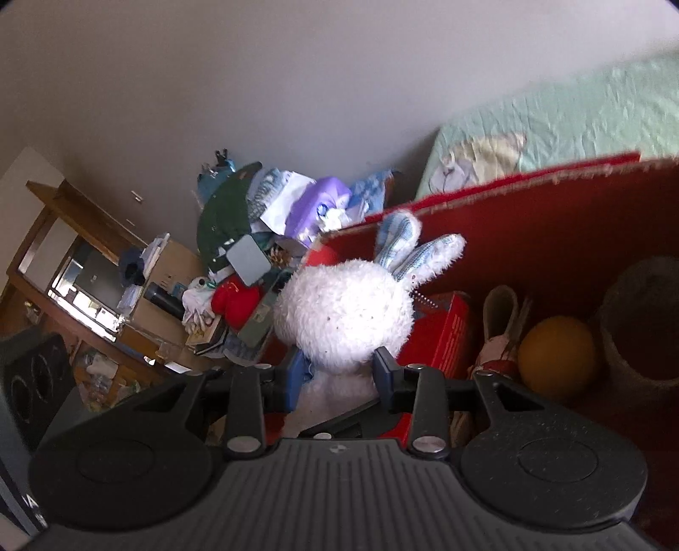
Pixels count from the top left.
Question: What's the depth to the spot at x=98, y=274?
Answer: 282.6 centimeters

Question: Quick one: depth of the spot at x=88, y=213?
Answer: 173.4 centimeters

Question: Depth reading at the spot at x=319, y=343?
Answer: 14.2 centimeters

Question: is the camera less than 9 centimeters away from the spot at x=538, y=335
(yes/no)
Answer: no

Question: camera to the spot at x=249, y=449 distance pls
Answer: 5.4 centimeters

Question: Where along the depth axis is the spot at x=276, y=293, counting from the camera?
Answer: 57.5 centimeters

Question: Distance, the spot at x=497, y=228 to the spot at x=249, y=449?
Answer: 18.5 centimeters

